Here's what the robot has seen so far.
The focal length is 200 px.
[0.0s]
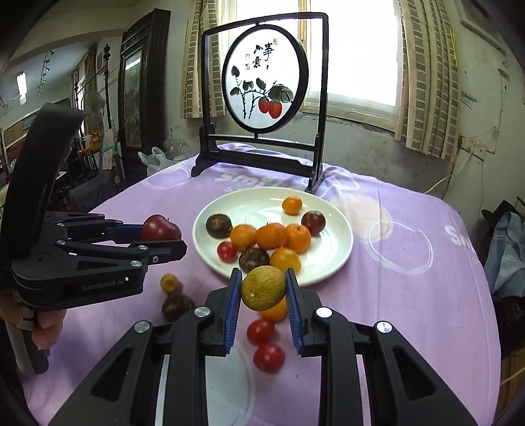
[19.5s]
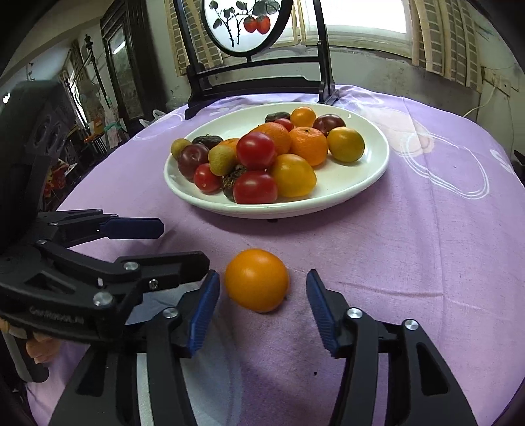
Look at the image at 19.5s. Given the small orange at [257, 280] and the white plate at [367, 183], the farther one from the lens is the white plate.
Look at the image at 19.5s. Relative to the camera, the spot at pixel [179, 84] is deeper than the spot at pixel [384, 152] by 100 cm.
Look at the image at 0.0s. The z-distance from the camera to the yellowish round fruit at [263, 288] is 10 cm.
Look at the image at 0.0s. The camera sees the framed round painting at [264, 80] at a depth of 39 cm.
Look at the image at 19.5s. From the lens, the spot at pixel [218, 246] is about 16 cm away.
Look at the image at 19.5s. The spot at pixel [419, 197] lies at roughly 15 cm from the camera.
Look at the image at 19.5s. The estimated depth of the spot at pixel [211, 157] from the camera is 17 cm.
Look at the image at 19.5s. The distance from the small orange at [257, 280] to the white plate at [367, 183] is 10 cm.
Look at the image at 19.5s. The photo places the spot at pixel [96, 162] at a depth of 243 cm.
